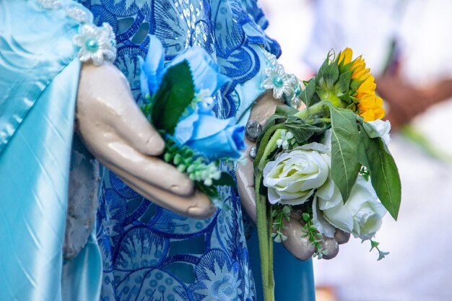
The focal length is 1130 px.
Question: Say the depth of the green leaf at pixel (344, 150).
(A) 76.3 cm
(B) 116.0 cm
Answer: B

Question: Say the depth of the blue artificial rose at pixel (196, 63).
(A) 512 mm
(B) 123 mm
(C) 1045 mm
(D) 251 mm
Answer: C

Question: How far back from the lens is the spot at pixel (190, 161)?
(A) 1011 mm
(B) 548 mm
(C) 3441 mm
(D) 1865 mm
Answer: A

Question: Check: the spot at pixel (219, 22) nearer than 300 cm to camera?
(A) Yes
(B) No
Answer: A

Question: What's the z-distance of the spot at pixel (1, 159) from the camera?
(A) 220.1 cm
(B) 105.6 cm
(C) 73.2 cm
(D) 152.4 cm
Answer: B

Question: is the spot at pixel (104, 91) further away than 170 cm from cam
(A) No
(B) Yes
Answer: A

